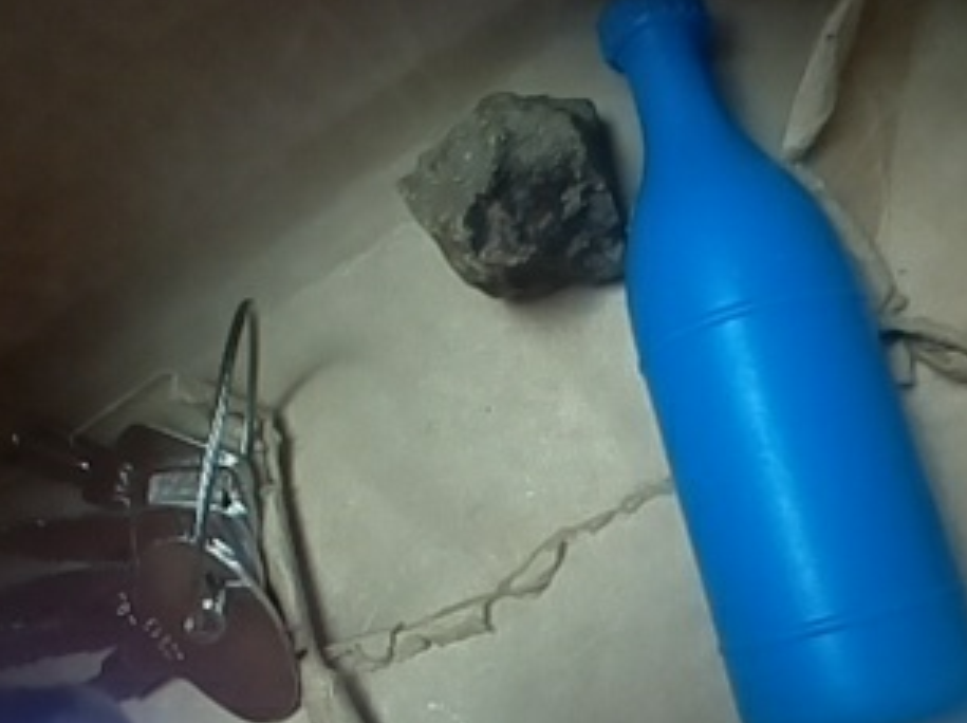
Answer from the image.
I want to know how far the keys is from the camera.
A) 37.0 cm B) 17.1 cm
B) 17.1 cm
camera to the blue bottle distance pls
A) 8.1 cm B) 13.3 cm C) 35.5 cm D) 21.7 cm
B) 13.3 cm
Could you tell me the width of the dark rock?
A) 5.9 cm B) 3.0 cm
B) 3.0 cm
